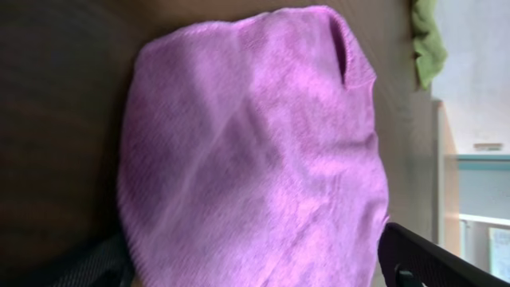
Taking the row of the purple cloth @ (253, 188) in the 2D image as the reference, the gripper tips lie below it.
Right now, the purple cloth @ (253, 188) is 53 mm from the gripper tips.
